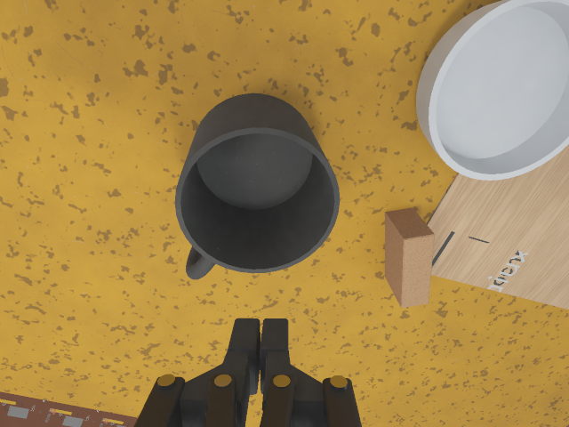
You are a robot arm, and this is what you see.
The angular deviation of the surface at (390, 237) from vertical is 0 degrees.
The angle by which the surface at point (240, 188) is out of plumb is 90 degrees.
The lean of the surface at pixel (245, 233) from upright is 0 degrees.
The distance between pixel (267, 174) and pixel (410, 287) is 5.6 inches.
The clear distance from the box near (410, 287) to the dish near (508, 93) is 1.8 inches.
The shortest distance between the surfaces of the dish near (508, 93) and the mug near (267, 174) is 2.8 inches.
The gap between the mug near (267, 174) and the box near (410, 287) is 2.8 inches.
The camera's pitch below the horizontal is 60 degrees.
